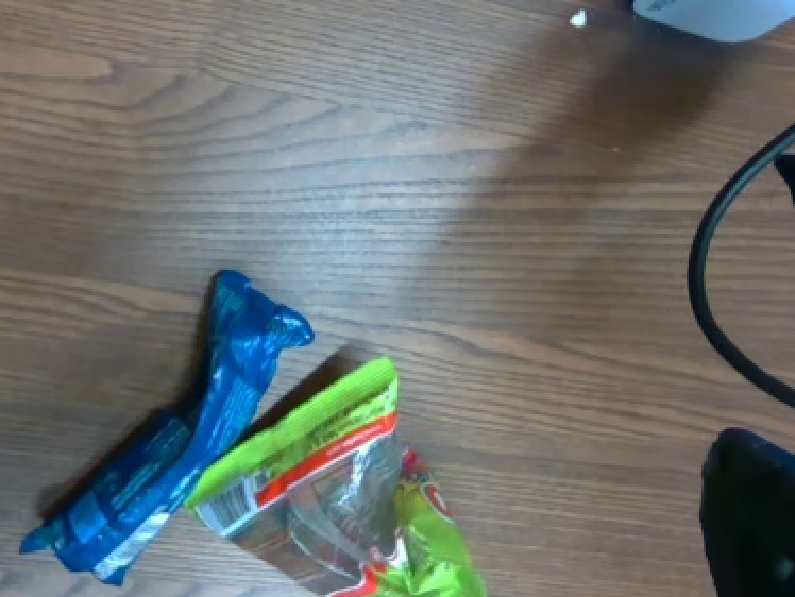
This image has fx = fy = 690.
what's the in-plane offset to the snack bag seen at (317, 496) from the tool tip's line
0.6 cm left and 20.2 cm down
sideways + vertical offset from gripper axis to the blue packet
11.2 cm left and 21.3 cm down
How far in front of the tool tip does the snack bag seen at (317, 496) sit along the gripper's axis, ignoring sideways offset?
roughly 17.9 cm
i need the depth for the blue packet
roughly 34.1 cm
